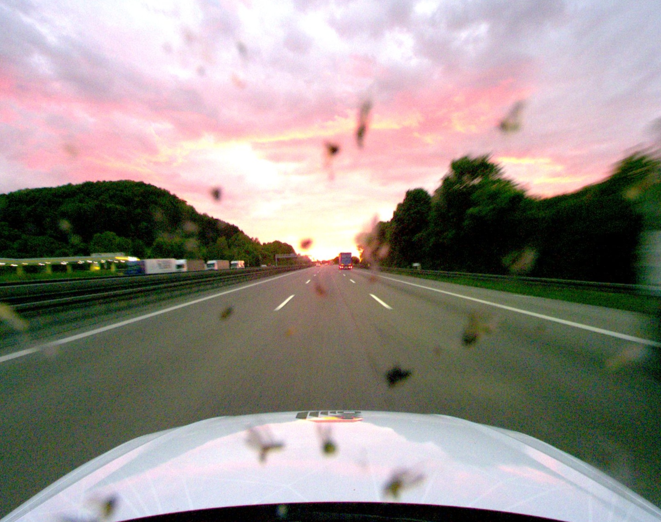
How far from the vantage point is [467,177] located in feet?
134

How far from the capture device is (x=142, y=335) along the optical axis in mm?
8746

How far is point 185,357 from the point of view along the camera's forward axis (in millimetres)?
6673

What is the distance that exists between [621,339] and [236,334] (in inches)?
308

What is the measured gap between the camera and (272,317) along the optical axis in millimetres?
11445

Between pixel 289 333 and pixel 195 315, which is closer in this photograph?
pixel 289 333

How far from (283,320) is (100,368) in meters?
5.36

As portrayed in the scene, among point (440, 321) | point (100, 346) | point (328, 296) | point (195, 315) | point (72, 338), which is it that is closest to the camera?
point (100, 346)

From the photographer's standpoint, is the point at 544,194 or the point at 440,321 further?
the point at 544,194

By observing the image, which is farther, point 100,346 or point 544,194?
point 544,194

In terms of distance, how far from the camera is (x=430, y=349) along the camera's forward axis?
23.5ft

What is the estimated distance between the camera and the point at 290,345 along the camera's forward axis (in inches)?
301

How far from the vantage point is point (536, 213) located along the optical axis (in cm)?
2759

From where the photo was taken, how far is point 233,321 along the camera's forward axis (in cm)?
1069

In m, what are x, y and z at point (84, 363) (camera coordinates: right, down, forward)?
(-3.92, 1.60, 6.29)

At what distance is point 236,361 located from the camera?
631cm

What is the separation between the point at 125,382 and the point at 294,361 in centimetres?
237

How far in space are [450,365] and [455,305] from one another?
8.68 metres

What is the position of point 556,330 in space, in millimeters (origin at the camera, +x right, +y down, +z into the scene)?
(5027, 1521, 8988)

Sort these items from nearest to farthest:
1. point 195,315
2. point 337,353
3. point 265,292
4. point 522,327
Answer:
1. point 337,353
2. point 522,327
3. point 195,315
4. point 265,292

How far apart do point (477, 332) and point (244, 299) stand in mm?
10880

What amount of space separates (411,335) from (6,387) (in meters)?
6.72

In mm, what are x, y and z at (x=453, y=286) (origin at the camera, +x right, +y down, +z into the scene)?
(7751, 1562, 25247)
